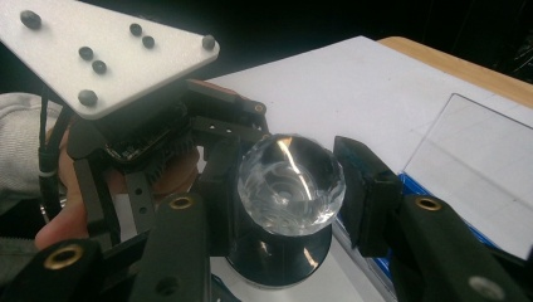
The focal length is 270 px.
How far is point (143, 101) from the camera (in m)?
0.14
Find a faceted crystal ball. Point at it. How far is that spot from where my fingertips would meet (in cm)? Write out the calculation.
Where the fingertips would meet: at (287, 172), depth ≈ 11.2 cm
Faceted crystal ball: at (291, 185), depth ≈ 8.8 cm
Forward = object depth - fingertip depth = 8.8 - 11.2 = -2.4 cm
Right of the fingertips ≈ -0.1 cm
Down from the fingertips ≈ 0.3 cm
Total distance = √(forward² + right² + down²) = √((-2.4)² + (-0.1)² + 0.3²) = 2.4 cm
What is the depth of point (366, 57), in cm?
48.7
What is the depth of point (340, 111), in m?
0.37
